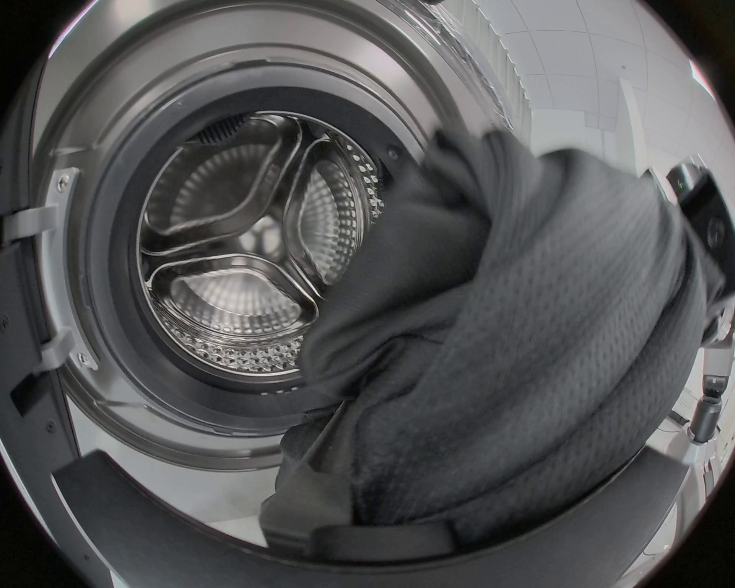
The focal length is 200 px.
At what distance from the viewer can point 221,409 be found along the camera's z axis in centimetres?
14.2

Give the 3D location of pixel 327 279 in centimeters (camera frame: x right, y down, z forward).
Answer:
(-9.9, -3.7, 49.7)

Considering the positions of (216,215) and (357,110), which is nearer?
(357,110)

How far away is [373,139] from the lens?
0.495 feet

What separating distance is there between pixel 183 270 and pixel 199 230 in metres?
0.084

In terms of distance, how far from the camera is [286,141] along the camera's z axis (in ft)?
1.049

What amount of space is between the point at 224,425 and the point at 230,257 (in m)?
0.302

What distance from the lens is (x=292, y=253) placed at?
0.401m

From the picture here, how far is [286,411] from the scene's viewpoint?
7.45 inches

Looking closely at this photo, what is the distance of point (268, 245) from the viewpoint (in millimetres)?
366

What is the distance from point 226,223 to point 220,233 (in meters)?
0.021

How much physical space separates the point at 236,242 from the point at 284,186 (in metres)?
0.140

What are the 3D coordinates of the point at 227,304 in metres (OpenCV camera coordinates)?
(-0.288, 0.022, 0.361)

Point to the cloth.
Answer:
(528,344)

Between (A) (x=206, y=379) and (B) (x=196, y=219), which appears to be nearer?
(A) (x=206, y=379)

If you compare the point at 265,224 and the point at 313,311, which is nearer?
the point at 265,224

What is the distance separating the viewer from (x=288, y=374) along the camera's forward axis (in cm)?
24.7

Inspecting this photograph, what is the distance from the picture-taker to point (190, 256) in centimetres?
28.9
